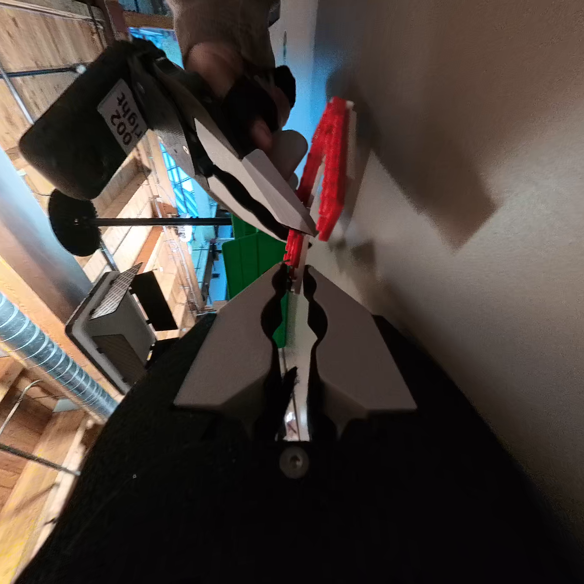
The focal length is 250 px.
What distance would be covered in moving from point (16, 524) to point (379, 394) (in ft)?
13.53

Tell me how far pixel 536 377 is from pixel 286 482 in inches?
2.14

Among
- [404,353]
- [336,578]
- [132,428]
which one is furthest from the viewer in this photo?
[404,353]

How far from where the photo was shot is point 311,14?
202 mm

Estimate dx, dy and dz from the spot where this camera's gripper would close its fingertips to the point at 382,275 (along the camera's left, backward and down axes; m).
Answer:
(-0.040, 0.043, 0.008)

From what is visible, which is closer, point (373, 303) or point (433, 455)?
point (433, 455)

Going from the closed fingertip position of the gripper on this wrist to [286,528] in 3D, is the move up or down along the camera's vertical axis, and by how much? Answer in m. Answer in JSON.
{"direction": "down", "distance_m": 0.055}

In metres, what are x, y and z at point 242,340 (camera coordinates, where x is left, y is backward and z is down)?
(0.017, -0.083, 0.017)

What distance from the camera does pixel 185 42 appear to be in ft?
0.53

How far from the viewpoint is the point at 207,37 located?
0.16 m

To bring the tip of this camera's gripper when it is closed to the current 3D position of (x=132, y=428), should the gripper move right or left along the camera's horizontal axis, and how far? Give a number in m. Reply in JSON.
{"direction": "left", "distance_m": 0.039}

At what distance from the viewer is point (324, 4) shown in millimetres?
170

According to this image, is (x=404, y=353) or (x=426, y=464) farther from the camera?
(x=404, y=353)

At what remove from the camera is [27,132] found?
0.468 feet

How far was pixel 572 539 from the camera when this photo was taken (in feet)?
0.15

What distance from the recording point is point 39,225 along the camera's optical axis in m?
1.83

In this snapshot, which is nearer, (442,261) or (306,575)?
(306,575)

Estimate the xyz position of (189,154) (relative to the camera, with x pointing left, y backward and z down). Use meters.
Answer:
(0.077, -0.184, -0.103)

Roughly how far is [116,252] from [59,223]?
3.72 m

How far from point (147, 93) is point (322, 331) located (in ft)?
0.64

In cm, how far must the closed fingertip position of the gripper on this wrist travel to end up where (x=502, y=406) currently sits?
11.5

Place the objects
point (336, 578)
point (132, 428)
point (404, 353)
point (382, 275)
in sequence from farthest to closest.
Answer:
point (382, 275) > point (404, 353) > point (132, 428) > point (336, 578)

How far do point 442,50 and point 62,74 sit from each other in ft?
18.56

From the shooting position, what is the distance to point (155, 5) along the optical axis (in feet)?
13.87

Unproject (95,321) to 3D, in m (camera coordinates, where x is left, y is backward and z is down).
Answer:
(0.417, -0.521, 0.064)

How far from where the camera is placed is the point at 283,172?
165 mm

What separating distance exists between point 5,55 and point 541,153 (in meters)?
4.88
